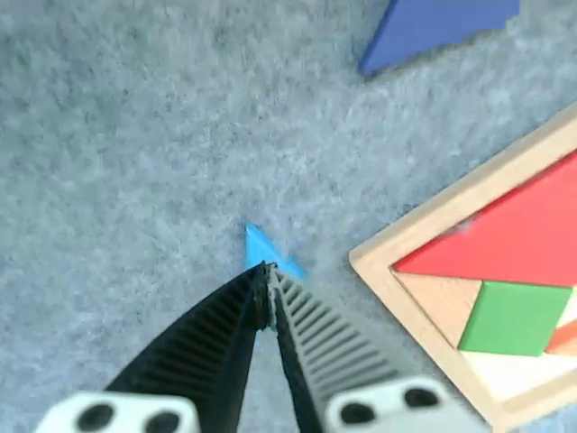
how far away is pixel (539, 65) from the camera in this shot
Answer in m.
It's about 0.131 meters away.
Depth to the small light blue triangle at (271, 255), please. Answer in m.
The camera is 0.155 meters from the small light blue triangle at (271, 255).
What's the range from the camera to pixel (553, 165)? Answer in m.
Pixel (553, 165) sits about 0.137 meters away.
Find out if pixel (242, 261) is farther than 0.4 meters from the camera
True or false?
False.
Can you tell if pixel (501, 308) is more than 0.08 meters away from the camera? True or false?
True.
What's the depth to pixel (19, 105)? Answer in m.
That's 0.138 meters.
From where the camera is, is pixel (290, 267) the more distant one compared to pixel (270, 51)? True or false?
True.
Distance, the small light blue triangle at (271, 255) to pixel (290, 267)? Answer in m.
I get 0.010 meters.
